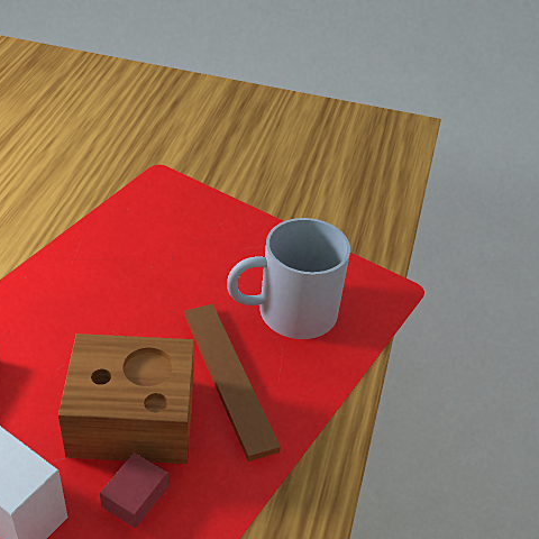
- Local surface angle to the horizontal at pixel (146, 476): 0°
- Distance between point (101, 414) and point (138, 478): 6.1 cm
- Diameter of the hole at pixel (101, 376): 1.7 cm
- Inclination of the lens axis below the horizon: 44°
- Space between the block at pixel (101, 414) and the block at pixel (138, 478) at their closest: 0.5 cm
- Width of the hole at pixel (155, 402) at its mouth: 2.0 cm
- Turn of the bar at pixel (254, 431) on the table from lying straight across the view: 68°
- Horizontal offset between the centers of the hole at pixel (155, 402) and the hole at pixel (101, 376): 5.4 cm
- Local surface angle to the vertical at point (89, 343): 90°
